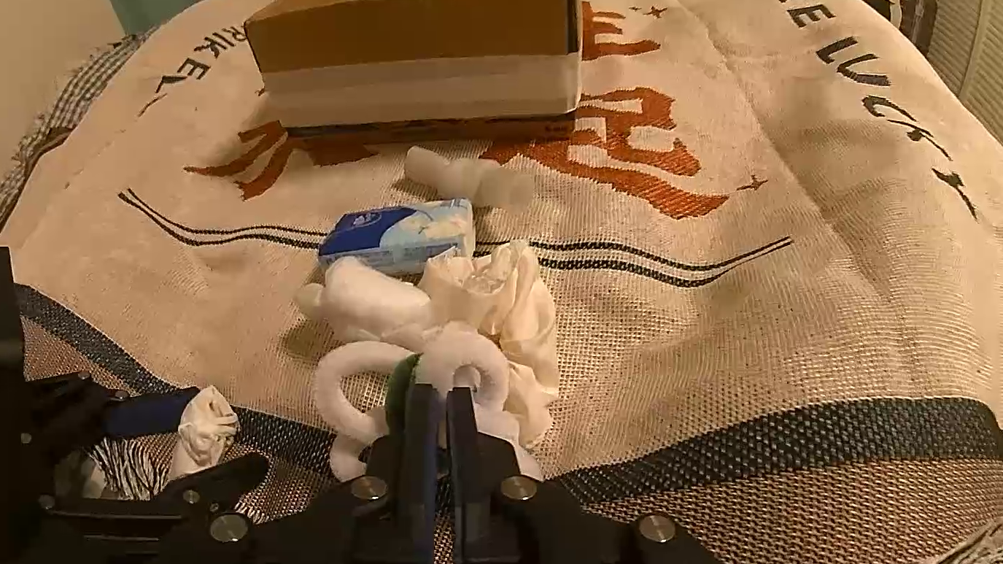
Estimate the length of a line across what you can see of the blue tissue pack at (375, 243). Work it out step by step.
True size ≈ 7.6 cm
Endpoints: (318, 251), (474, 231)
Size in the image = sqrt((474 - 318)^2 + (251 - 231)^2) = 157 px
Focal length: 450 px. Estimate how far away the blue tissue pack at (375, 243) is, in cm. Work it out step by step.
Depth = focal length * true size / size in the image = 450 * 7.6 / 157 = 21.8 cm
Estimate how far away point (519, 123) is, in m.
0.273
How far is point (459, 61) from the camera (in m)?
0.243
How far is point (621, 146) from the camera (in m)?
0.269
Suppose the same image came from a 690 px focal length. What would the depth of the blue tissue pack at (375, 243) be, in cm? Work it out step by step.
Depth = focal length * true size / size in the image = 690 * 7.6 / 157 = 33.4 cm
